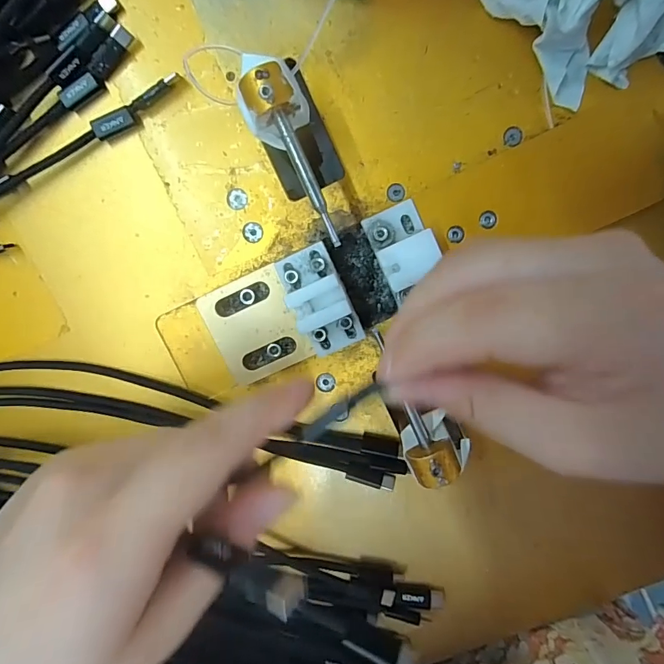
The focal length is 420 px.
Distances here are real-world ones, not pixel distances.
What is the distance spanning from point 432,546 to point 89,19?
1.036ft

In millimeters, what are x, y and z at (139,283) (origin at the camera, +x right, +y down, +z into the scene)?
(-99, -26, 216)

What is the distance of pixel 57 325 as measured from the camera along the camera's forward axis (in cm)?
22.3

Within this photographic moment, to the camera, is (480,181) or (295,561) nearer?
(480,181)

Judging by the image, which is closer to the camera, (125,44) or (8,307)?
(125,44)

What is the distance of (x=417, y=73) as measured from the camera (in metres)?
0.19

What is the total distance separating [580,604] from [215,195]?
300 millimetres

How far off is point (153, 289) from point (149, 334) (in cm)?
2.4

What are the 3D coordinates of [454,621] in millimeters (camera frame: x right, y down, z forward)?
(72, 168, 252)

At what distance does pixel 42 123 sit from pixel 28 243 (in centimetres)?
5.9

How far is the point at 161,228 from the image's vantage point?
20.9 centimetres

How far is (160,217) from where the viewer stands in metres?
0.21

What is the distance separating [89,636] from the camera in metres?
0.11

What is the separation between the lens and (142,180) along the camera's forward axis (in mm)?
205

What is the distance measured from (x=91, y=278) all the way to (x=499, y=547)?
261mm

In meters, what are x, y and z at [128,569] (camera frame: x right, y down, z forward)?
(-0.049, 0.057, 0.106)

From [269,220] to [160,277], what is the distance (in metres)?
0.06

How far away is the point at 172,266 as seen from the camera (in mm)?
213

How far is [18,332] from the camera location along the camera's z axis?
0.23 metres

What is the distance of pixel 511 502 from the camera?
0.735 ft

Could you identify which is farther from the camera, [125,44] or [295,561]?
[295,561]
